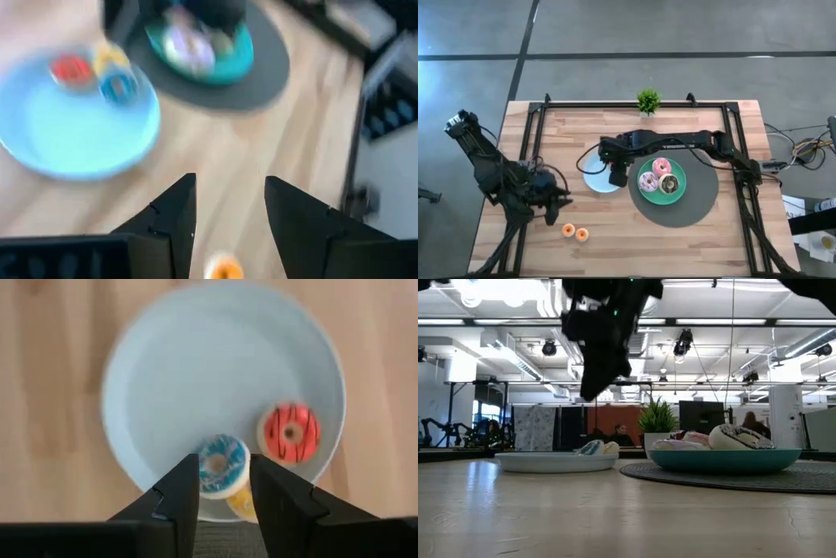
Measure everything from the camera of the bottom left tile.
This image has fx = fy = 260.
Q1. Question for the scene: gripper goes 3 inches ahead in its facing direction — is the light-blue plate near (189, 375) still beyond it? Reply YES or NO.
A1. YES

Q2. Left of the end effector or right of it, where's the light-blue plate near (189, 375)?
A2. Left

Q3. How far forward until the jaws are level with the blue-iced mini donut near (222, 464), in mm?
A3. About 70 millimeters

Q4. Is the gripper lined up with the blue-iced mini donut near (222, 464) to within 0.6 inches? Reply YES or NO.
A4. NO

